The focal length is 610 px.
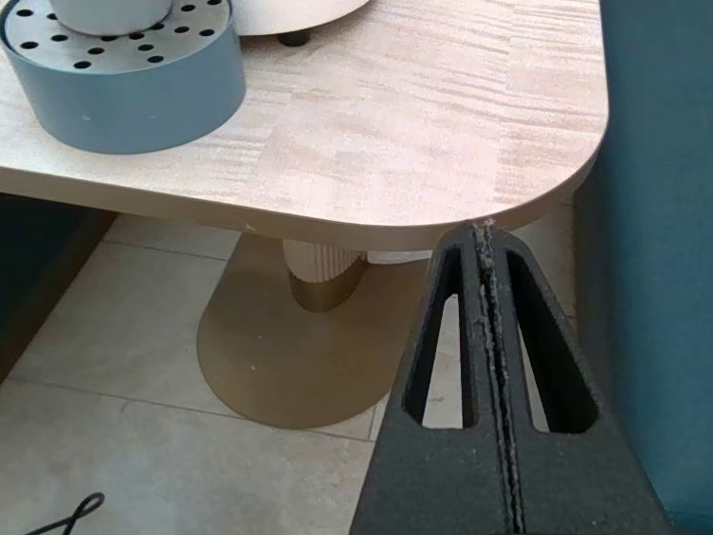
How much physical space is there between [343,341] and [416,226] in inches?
31.15

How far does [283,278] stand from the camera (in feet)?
3.871

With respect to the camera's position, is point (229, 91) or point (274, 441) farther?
point (274, 441)

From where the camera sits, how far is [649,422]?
1.805ft

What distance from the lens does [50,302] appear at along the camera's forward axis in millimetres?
1126

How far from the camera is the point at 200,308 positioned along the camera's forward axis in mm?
1145

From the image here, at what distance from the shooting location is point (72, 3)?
32.7cm

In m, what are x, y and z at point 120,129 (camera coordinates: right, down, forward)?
(-0.121, -0.071, 0.330)

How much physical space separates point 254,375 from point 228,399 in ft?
0.191

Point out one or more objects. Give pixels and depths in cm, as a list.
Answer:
- table [421, 128]: 35.7 cm

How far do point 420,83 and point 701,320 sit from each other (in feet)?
1.418

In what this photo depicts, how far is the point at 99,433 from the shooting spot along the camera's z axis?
999 mm

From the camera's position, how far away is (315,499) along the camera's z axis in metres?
0.911

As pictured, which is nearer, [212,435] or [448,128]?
[448,128]

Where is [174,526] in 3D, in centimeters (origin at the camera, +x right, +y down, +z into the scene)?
(-25.8, 37.2, 90.2)

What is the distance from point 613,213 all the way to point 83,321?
91.5 centimetres

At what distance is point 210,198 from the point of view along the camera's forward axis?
321mm
